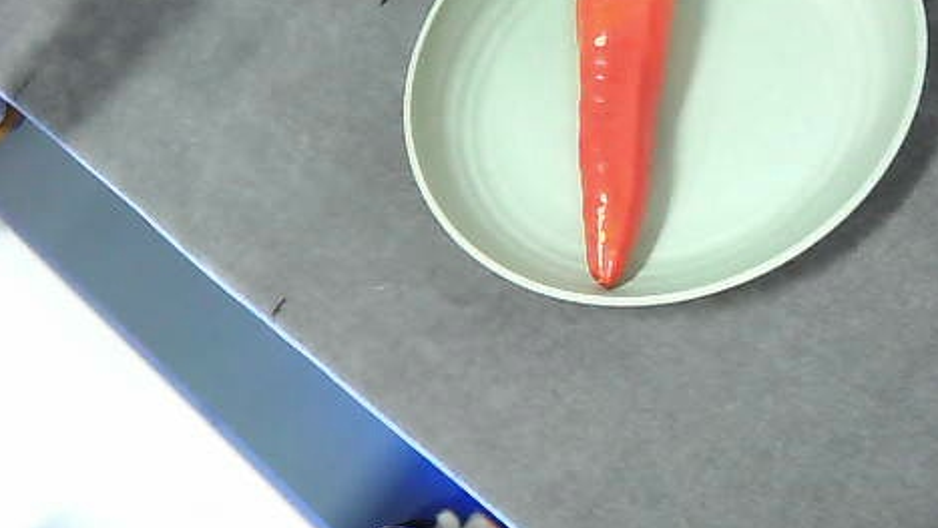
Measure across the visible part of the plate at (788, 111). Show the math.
Physical size: about 19.6 cm
Edge pixels: (405, 147), (926, 56)
Apparent size = sqrt((926 - 405)^2 + (147 - 56)^2) = 529 px
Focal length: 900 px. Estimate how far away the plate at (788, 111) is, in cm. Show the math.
Depth = focal length * physical size / apparent size = 900 * 19.6 / 529 = 33.3 cm
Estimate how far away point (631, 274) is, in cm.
35.2
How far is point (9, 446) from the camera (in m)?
0.426
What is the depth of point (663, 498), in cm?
32.7
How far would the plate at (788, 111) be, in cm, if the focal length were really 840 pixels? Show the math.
Depth = focal length * physical size / apparent size = 840 * 19.6 / 529 = 31.1 cm
